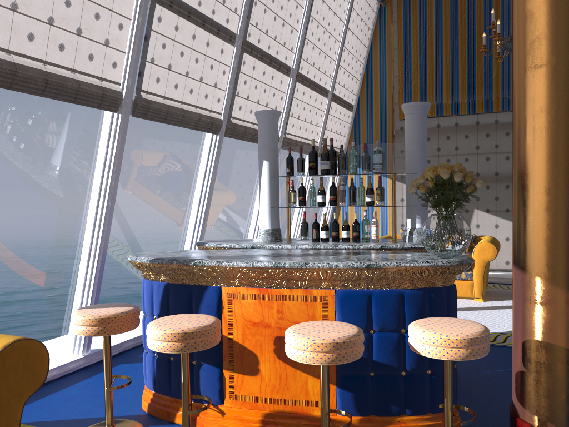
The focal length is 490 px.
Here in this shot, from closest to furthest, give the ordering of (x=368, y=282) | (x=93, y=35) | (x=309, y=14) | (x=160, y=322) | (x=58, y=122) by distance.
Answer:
1. (x=160, y=322)
2. (x=368, y=282)
3. (x=93, y=35)
4. (x=309, y=14)
5. (x=58, y=122)

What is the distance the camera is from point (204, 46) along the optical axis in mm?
4819

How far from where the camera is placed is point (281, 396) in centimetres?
294

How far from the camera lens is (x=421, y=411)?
286 centimetres

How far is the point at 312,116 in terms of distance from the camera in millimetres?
7680

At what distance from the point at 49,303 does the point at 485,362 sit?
23.1 meters

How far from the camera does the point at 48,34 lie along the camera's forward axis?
329 cm

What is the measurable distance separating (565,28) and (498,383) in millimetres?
2557

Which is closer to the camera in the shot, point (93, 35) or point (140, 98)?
point (93, 35)

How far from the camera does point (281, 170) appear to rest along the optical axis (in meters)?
4.27

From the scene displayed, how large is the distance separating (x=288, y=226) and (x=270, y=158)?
2.00 ft

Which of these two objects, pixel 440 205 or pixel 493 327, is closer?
pixel 440 205

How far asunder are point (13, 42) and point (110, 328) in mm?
1888

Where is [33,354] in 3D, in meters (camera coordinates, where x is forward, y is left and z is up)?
(2.16, 1.15, -0.60)

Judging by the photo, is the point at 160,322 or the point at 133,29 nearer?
the point at 160,322

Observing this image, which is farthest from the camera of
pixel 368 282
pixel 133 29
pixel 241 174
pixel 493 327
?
pixel 241 174

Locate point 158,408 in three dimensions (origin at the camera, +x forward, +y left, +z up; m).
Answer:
(3.24, 0.90, -1.25)

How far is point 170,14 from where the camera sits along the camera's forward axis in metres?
4.28

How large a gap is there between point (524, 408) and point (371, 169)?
2104 millimetres

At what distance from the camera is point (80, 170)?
76.9 feet

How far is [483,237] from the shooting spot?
738cm

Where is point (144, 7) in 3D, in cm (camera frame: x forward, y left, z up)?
(395, 121, 169)

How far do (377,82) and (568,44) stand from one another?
22.8ft
